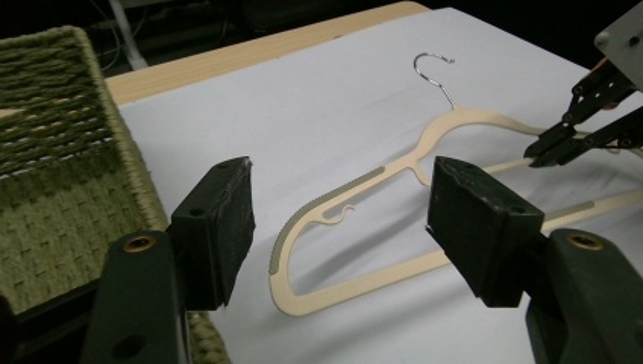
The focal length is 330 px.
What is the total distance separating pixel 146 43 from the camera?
1683mm

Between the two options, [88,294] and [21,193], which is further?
[21,193]

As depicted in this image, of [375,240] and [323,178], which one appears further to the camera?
[323,178]

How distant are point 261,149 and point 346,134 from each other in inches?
3.77

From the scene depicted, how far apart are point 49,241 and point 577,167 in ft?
1.681

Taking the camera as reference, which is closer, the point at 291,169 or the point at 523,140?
the point at 291,169

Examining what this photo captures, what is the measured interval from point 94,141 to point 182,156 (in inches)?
3.31

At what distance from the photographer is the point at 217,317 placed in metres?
0.227

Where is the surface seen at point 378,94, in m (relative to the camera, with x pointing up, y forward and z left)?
(0.112, 0.423, -0.075)

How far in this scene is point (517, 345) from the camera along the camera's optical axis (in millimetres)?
231

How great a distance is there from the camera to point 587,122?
411 millimetres

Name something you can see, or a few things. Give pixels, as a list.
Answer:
- hanger (357, 219)

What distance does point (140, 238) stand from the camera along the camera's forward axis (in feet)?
0.237

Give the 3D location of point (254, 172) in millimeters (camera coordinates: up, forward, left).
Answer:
(9, 319, 64)

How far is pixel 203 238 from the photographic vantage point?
0.072 metres

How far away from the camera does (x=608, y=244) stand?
0.219ft

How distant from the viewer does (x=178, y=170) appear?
1.029ft

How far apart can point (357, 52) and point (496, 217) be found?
1.535ft
